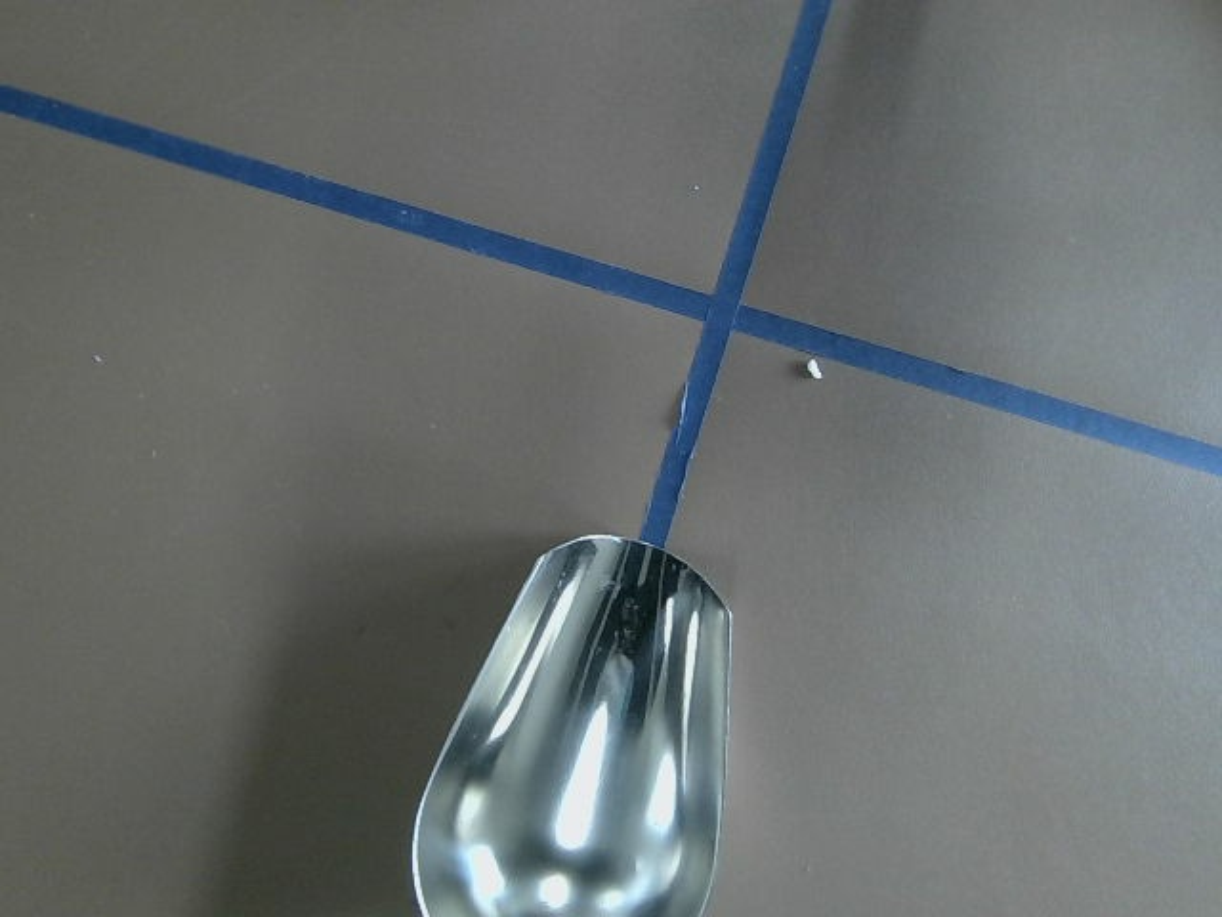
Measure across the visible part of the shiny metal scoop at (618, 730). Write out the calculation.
Physical span ≈ 9.3 cm
Edges: (455, 724), (726, 734)
Span in the image = sqrt((726 - 455)^2 + (734 - 724)^2) = 271 px
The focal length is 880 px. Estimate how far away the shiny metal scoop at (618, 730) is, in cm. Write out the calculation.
Depth = focal length * physical span / span in the image = 880 * 9.3 / 271 = 30.2 cm
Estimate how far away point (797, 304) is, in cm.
32.1
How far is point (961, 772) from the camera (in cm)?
31.7
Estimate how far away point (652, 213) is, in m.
0.322
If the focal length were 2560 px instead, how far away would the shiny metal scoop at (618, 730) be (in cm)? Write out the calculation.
Depth = focal length * physical span / span in the image = 2560 * 9.3 / 271 = 87.9 cm
